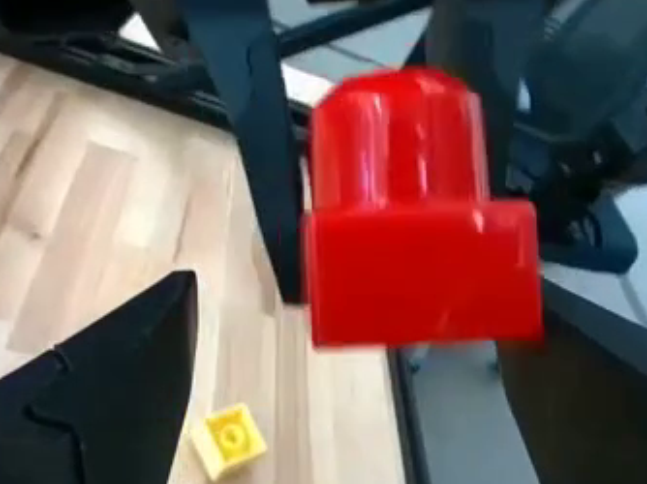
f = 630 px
The breadth of the small red plastic block at pixel (421, 248) is about 0.029 m.
The yellow block at pixel (227, 438) is approximately 0.036 m in width.
A straight line from the small red plastic block at pixel (421, 248) to the yellow block at pixel (227, 438) would be 0.330 m long.
Out of the yellow block at pixel (227, 438) and the small red plastic block at pixel (421, 248), the one further from the camera is the yellow block.
